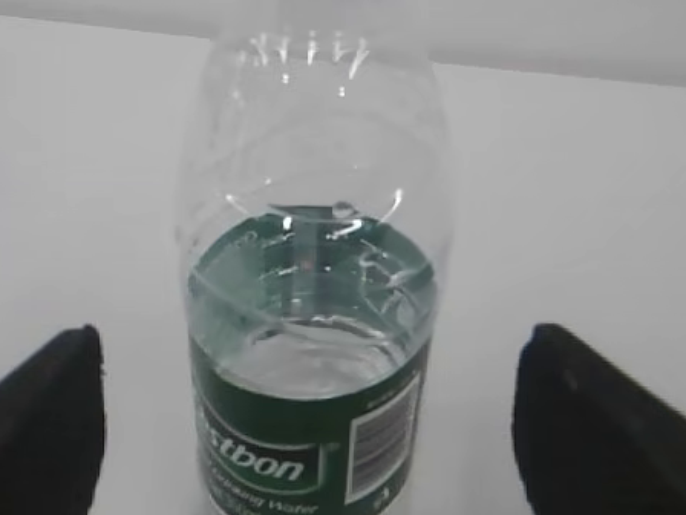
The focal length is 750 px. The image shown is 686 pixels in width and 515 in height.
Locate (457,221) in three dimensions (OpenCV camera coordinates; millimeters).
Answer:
(49, -16, 325)

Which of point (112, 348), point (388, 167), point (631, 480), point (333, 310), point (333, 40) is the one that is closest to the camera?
point (631, 480)

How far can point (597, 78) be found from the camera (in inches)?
16.86

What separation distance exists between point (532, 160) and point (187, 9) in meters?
0.247

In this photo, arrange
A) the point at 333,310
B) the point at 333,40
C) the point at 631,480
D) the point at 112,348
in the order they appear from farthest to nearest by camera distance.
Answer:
the point at 333,40 > the point at 112,348 > the point at 333,310 > the point at 631,480

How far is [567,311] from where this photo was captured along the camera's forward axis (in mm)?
285

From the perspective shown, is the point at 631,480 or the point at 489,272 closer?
the point at 631,480

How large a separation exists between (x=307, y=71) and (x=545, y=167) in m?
0.151

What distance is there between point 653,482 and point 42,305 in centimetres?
24.5

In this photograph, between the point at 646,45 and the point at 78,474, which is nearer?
the point at 78,474

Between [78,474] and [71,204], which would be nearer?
[78,474]

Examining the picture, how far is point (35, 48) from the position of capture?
1.463ft

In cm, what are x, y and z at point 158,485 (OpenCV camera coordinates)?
(-5.4, 6.6, 22.6)

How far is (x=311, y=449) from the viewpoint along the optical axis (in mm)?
163

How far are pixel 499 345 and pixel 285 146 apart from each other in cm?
15.1

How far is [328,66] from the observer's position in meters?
0.434

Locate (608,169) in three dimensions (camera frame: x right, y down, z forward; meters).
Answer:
(0.125, -0.042, 0.358)

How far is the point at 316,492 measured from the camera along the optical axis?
174mm

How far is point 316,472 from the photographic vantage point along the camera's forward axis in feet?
0.553

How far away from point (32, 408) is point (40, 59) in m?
0.396

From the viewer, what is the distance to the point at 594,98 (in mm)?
410

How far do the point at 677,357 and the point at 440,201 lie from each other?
0.114 meters

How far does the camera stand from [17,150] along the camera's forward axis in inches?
14.13
